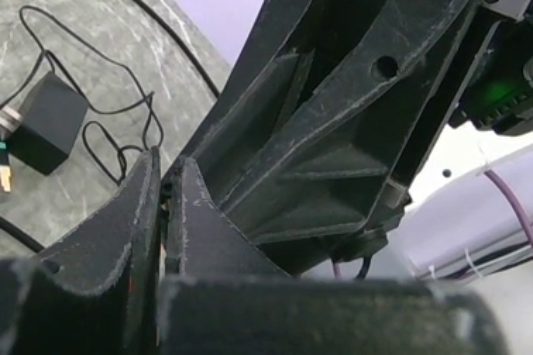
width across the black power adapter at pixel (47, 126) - 2.0 in
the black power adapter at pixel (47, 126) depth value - 16.1 in
